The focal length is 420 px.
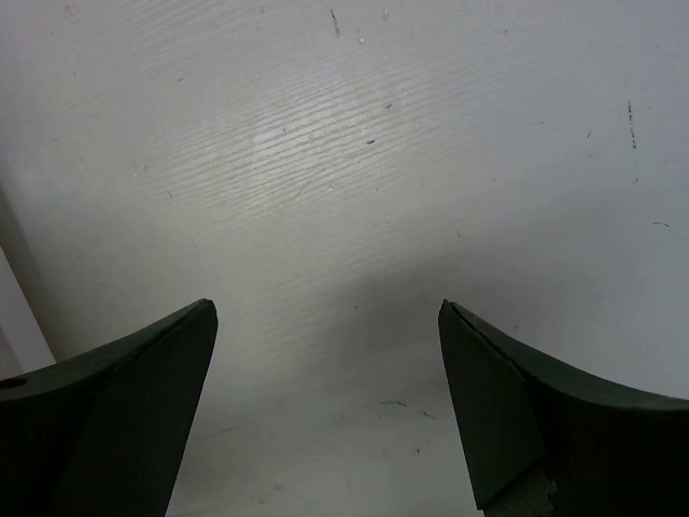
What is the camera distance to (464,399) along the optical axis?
122 millimetres

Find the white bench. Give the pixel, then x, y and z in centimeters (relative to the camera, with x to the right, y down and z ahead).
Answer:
[345,162], at (0.0, -6.0, 24.6)

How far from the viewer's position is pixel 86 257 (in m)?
0.272

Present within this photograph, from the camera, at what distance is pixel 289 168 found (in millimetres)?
250

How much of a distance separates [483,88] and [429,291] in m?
0.119

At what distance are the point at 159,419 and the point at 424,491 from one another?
0.227 m

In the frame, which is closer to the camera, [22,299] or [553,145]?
[553,145]

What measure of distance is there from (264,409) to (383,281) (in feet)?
0.383

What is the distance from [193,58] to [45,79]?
0.095 m

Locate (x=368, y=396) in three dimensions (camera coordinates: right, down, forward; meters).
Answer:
(0.015, 0.084, 0.269)

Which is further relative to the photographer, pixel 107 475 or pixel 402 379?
pixel 402 379

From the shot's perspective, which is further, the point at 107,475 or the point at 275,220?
the point at 275,220

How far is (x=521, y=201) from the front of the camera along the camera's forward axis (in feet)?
0.788

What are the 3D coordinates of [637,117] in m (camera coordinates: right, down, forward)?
(0.160, -0.080, 0.227)

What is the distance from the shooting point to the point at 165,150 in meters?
0.255

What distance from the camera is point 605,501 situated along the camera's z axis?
6.2 cm

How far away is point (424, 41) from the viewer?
231mm

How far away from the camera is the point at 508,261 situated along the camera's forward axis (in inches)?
9.70
